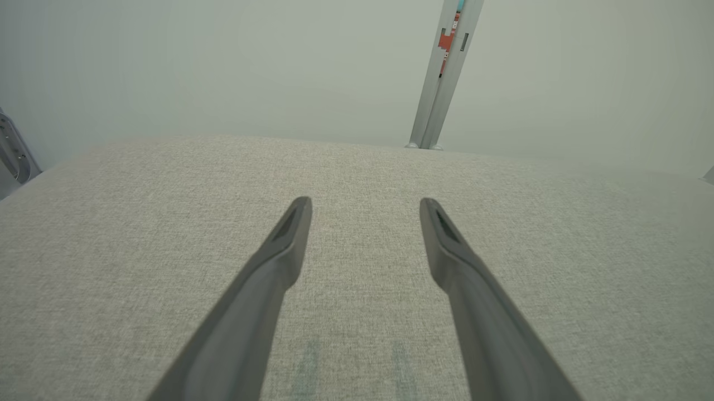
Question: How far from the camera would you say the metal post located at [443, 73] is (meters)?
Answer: 0.611 m from the camera.

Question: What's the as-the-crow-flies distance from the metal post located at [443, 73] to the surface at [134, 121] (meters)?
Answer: 0.731 m

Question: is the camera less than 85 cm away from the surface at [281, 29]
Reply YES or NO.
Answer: YES

